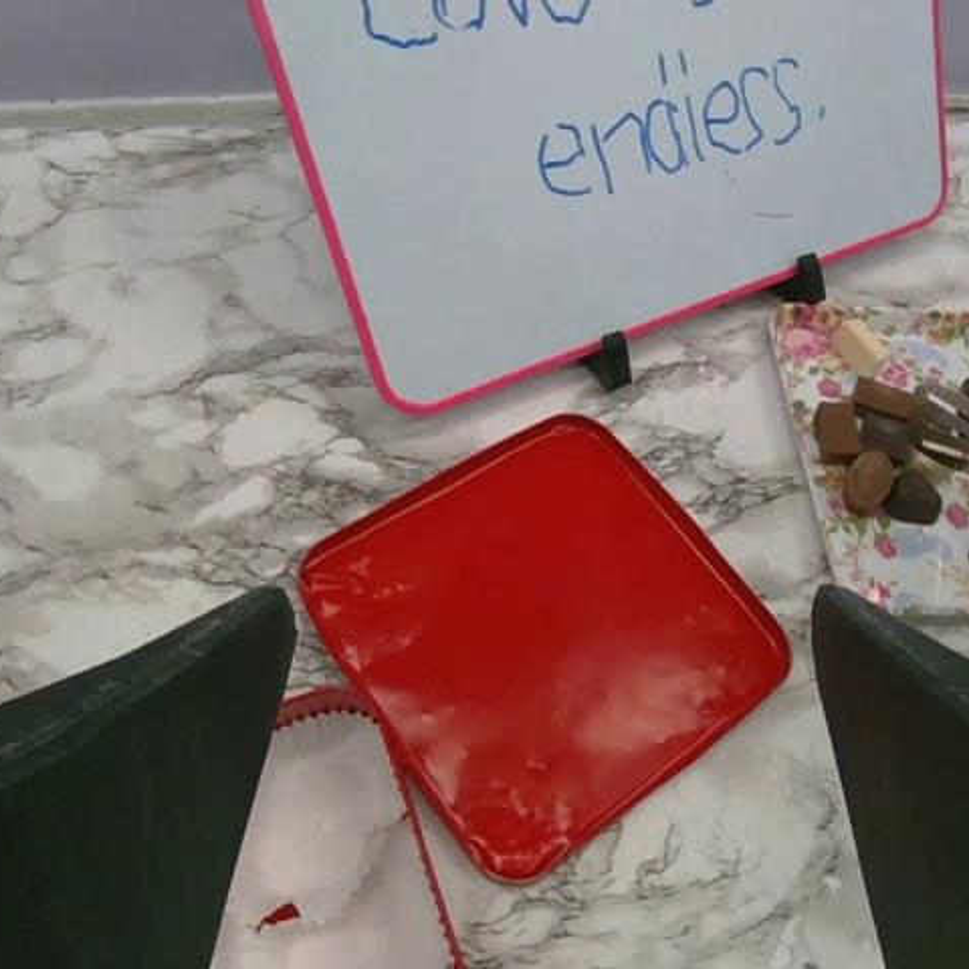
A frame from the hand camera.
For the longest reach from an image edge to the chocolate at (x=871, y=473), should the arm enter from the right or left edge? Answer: Left.
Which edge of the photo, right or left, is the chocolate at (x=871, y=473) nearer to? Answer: Right.
